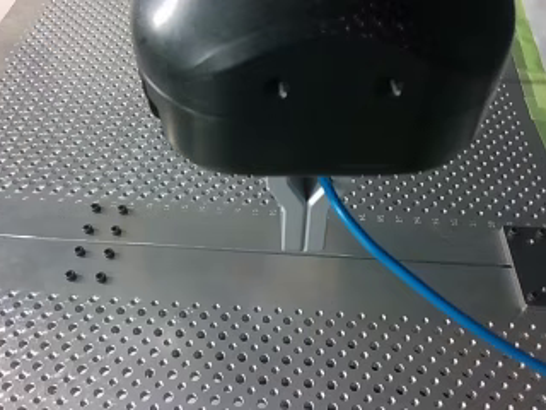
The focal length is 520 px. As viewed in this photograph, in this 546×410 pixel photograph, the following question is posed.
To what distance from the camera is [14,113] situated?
0.68 meters

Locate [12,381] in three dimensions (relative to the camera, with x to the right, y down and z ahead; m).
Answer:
(-0.226, 0.153, 0.442)

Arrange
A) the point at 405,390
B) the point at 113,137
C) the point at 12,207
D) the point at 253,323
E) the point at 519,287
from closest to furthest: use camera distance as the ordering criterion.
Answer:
the point at 405,390, the point at 253,323, the point at 519,287, the point at 12,207, the point at 113,137

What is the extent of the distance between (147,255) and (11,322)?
140 mm

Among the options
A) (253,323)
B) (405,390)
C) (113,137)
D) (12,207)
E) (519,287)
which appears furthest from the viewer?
(113,137)

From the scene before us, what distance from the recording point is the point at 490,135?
671mm

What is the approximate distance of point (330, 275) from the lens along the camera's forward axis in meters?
0.52

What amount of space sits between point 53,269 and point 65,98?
0.28 meters

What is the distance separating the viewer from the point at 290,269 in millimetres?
528

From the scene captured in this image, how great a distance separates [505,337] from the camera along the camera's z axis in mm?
485

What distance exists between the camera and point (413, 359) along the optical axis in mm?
467

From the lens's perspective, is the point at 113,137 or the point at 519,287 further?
the point at 113,137

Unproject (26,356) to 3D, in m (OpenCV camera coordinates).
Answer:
(-0.221, 0.135, 0.458)

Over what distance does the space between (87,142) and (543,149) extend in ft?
1.86

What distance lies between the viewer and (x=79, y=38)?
0.80 metres

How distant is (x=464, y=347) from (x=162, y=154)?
398 mm

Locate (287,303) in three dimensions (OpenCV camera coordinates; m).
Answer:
(0.014, 0.096, 0.502)

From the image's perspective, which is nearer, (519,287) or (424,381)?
(424,381)

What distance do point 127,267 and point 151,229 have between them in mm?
52

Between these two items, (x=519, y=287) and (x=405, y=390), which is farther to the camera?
(x=519, y=287)

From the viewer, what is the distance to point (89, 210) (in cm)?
57.1

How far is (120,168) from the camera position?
618 millimetres

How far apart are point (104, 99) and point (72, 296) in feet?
1.01
